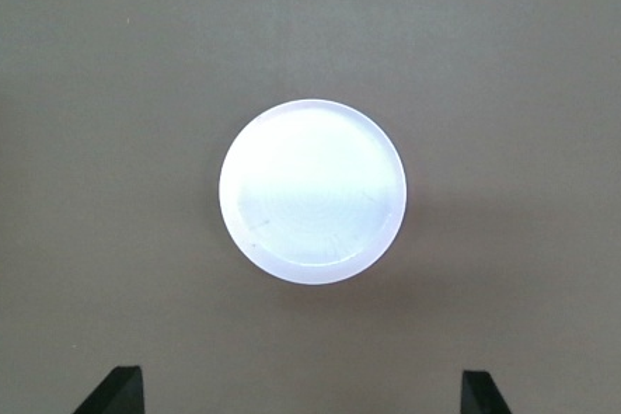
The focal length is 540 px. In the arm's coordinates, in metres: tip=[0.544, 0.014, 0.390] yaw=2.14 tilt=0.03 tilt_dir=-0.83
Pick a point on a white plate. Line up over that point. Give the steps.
White plate: at (313, 194)
Spot straight below the gripper: (340, 199)
Gap right in the image ≈ -0.027 m
Gap up in the image ≈ 0.004 m
Image right, in the arm's axes = (cos(yaw), sin(yaw)) = (cos(2.14), sin(2.14)) = (-0.539, 0.842)
Image up, in the arm's axes = (-sin(yaw), cos(yaw)) = (-0.842, -0.539)
Move = gap right × image right + gap up × image up = -0.027 × (-0.539, 0.842) + 0.004 × (-0.842, -0.539) = (0.011, -0.025) m
Goal = tip + move = (0.544, 0.014) + (0.011, -0.025) = (0.555, -0.011) m
Length of the move = √(0.011² + (-0.025)²) = 0.027 m
Lined up before moving (within 0.02 m)? 0.027 ≥ 0.02, so no
